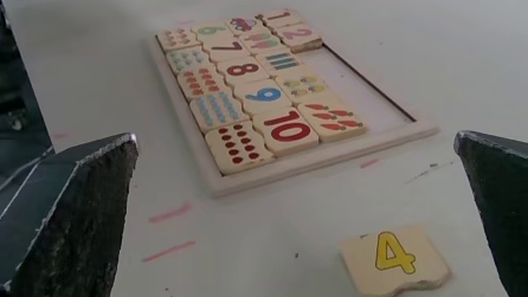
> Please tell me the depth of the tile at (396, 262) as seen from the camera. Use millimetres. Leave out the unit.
179
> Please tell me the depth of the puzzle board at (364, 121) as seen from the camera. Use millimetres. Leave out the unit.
257
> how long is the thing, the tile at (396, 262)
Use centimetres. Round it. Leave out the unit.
4
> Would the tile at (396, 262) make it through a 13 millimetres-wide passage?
No
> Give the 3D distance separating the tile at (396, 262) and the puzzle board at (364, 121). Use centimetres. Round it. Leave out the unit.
10
